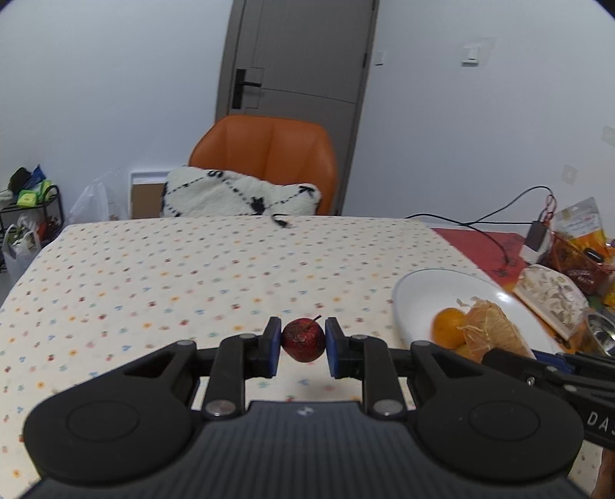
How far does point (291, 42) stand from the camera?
4.275 ft

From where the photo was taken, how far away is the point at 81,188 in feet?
4.271

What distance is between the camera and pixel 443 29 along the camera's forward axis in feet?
2.912

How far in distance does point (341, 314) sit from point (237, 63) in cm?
155.1

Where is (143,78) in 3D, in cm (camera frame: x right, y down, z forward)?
(-88.4, -97.3, 115.3)

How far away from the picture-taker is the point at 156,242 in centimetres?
37.1

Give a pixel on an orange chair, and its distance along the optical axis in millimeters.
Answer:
(265, 153), 904 millimeters

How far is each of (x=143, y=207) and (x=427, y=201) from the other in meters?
1.483

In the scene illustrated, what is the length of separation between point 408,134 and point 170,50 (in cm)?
136.0

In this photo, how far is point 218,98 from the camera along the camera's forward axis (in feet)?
4.458

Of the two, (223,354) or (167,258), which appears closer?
(223,354)

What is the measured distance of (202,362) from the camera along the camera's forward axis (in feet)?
0.306

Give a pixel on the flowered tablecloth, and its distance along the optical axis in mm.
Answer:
[192, 269], 330 mm

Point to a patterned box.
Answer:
(549,296)

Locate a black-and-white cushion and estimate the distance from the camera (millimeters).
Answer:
(238, 195), 798 millimeters

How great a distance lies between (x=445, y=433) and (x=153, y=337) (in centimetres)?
24.9

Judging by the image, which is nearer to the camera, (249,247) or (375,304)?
(375,304)

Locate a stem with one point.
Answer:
(318, 317)

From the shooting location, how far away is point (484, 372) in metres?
0.073

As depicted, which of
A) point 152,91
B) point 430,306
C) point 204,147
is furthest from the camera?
point 152,91

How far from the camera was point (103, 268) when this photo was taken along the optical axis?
0.297 meters

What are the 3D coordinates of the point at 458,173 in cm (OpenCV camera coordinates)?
(62.8, -34.0, 101.1)

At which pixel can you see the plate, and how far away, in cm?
(423, 291), 31.5 cm
